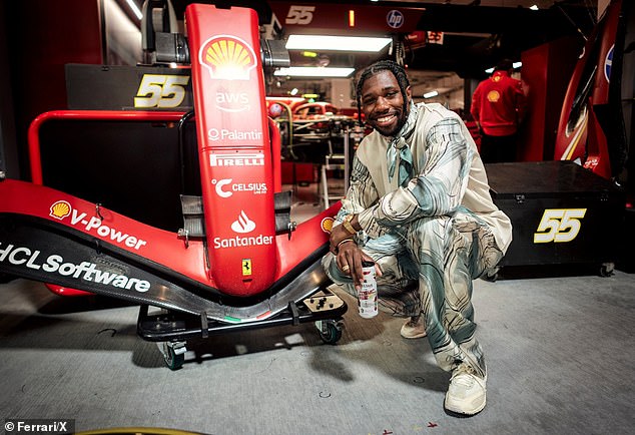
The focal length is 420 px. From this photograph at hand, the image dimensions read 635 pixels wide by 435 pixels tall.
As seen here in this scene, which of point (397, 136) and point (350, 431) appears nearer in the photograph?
point (350, 431)

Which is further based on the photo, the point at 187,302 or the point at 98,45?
the point at 98,45

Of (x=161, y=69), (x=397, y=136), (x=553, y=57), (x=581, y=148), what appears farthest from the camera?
(x=553, y=57)

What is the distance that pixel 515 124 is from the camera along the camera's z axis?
20.1 ft

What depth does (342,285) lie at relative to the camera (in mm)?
1592

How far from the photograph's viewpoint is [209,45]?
1498 mm

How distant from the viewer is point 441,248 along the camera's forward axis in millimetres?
1303

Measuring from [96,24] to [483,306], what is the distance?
160 inches

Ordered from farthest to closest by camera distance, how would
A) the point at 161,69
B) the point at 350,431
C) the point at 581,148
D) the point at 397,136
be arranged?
the point at 581,148 > the point at 161,69 > the point at 397,136 > the point at 350,431

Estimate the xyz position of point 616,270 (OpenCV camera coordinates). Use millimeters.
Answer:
(1977, 348, 2805)

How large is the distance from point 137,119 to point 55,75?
6.52 feet

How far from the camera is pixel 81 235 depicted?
1485 mm

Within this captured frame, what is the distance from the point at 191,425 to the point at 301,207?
14.7 feet

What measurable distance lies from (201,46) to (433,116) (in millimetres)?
841

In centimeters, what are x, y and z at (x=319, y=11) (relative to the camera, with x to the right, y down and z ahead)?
(2, -255, 525)

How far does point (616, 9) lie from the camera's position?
10.3ft

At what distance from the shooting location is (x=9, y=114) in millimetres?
3043

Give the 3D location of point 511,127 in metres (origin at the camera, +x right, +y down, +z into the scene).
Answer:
(2.80, -1.30, 6.14)

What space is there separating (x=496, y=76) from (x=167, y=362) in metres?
5.88

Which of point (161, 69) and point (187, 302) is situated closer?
point (187, 302)

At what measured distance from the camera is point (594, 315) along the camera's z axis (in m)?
2.03

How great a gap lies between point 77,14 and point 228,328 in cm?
362

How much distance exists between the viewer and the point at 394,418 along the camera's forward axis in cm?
124
